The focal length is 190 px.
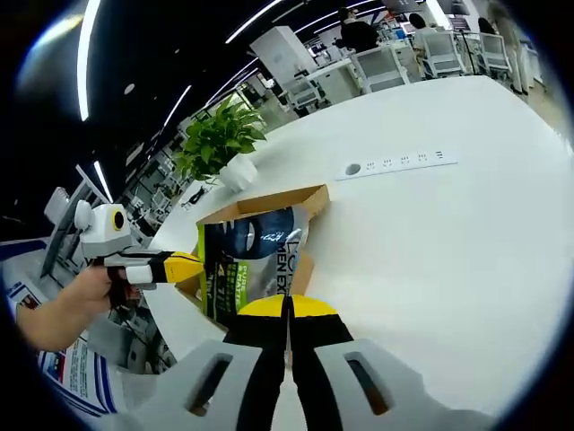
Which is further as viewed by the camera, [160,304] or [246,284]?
[160,304]

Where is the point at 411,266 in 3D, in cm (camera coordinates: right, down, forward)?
(17.2, 7.6, 21.7)

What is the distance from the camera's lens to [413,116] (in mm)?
415

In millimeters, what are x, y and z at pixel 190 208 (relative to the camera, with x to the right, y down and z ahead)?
(-614, -22, 1078)

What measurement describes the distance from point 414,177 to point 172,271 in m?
0.419

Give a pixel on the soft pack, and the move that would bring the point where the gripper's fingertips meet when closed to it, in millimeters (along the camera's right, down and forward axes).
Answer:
[255,251], offset (-42, -19, 43)

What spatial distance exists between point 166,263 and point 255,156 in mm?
844

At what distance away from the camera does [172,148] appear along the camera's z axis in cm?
529.7

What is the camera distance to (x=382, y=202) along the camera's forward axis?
1.044 ft

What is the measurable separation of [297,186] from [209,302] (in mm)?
389

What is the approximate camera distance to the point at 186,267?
190mm

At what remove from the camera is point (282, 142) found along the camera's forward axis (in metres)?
0.863

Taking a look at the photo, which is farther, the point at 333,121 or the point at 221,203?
the point at 221,203

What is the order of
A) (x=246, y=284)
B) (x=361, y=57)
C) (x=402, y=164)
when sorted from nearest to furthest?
1. (x=246, y=284)
2. (x=402, y=164)
3. (x=361, y=57)

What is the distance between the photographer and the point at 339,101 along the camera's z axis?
2628 millimetres

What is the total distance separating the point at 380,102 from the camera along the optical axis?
0.580 metres

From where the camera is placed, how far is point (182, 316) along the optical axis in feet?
1.412

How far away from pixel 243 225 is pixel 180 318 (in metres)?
0.474
